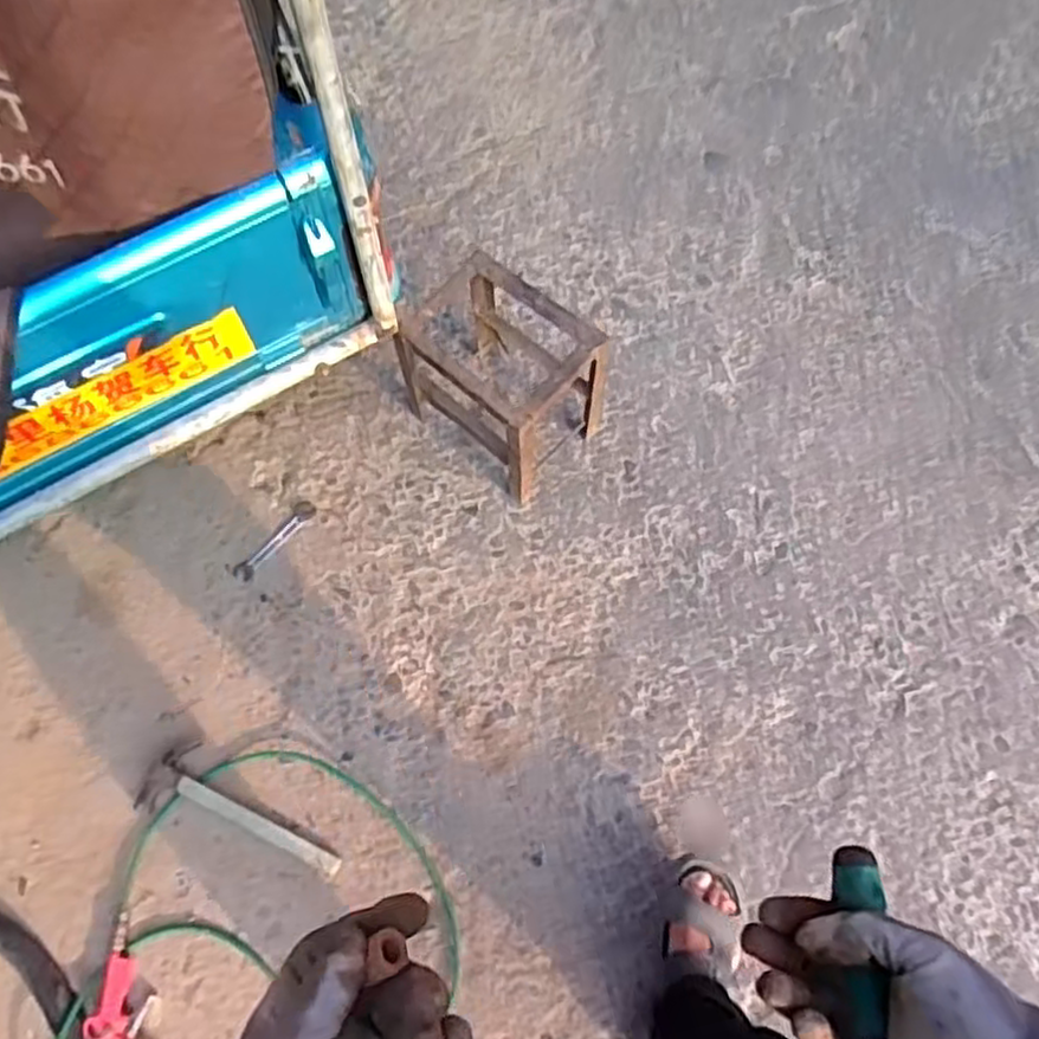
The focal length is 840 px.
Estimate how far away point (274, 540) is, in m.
1.478
